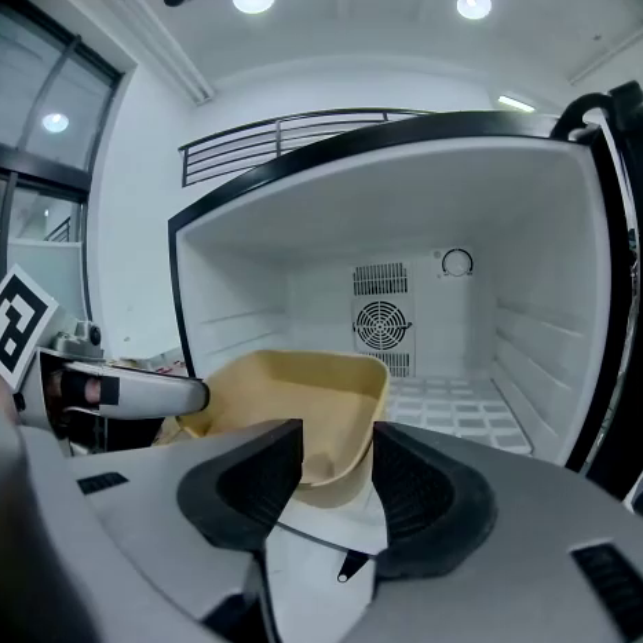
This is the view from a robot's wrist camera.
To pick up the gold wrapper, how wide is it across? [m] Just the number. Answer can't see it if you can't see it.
can't see it
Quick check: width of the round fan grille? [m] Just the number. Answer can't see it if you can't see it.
0.083
